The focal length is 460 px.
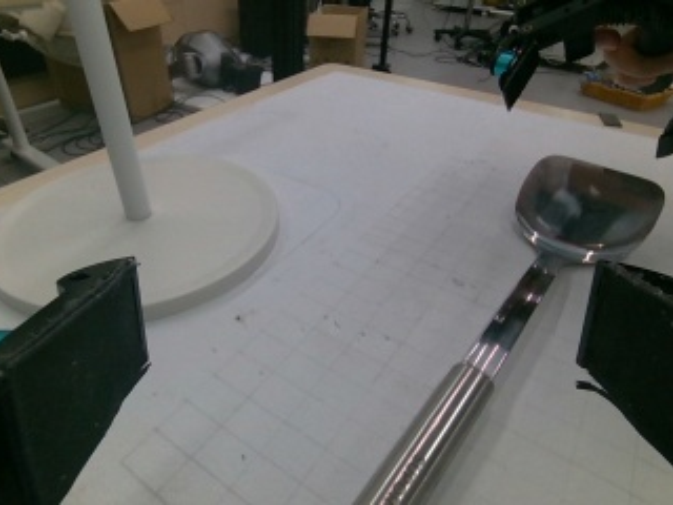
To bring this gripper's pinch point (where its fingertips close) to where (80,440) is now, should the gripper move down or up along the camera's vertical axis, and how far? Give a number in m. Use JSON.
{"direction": "down", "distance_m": 0.022}

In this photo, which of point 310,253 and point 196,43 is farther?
point 196,43

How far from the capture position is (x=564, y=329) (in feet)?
0.917

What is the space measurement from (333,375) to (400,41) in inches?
151.89

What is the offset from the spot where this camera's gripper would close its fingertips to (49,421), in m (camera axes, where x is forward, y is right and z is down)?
(-0.055, -0.043, 0.016)

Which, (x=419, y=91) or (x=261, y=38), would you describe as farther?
(x=261, y=38)

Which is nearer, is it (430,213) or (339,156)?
(430,213)

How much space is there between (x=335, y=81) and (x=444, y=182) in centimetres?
32.0

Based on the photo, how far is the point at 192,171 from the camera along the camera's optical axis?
0.396 metres

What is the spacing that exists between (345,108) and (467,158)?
0.605 ft

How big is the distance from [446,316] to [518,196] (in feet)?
0.489

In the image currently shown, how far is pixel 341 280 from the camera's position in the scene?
0.306 metres

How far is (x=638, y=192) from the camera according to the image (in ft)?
1.062

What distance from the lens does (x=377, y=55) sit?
123.71 inches

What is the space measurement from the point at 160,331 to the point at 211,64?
94.38 inches

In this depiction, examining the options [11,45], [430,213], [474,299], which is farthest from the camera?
[11,45]

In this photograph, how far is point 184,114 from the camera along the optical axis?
2172 millimetres

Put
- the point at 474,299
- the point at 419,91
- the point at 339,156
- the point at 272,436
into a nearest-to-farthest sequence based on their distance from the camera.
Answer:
the point at 272,436 < the point at 474,299 < the point at 339,156 < the point at 419,91

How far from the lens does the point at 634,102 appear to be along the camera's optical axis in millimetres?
2555

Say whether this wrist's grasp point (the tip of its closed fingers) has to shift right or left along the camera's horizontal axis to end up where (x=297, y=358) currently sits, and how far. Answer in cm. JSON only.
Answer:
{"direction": "left", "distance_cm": 2.7}

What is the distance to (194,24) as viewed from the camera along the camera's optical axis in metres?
2.816

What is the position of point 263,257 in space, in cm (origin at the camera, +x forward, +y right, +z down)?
(31.7, -5.1, 0.4)

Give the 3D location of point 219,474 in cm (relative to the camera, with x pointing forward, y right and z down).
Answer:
(19.6, -5.1, 9.7)

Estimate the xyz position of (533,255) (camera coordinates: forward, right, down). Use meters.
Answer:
(0.338, 0.143, 0.002)

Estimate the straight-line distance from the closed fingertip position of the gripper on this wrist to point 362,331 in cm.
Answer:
16.2

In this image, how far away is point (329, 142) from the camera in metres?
0.488

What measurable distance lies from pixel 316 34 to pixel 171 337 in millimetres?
2648
